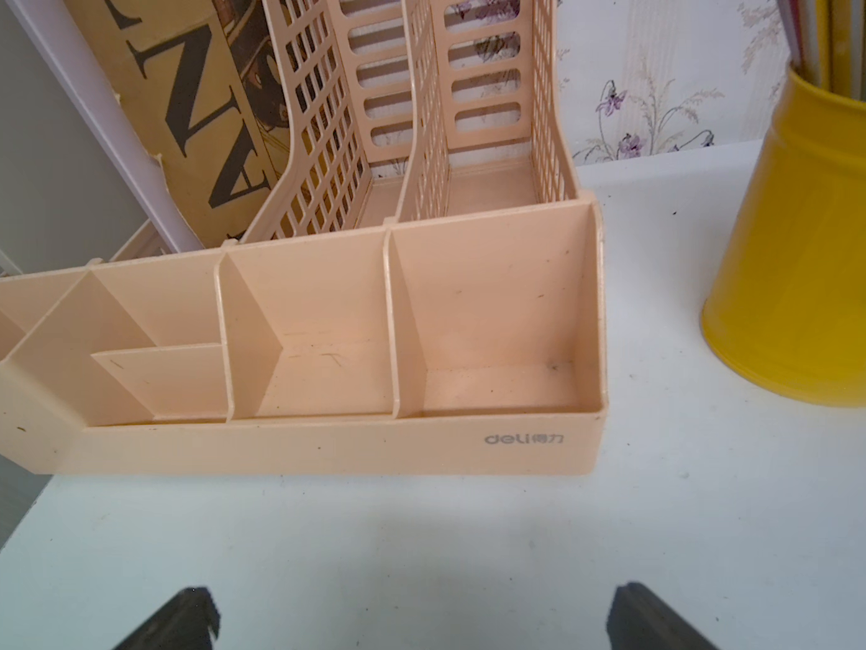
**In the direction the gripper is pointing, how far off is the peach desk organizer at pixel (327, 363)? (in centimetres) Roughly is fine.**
14

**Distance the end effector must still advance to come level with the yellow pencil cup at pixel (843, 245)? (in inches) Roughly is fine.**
3

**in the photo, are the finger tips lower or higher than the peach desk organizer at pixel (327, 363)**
lower

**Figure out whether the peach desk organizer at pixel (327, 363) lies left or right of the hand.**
left

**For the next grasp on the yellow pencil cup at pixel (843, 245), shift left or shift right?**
right

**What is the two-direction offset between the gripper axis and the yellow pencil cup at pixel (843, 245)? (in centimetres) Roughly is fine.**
15 to the right / 6 up

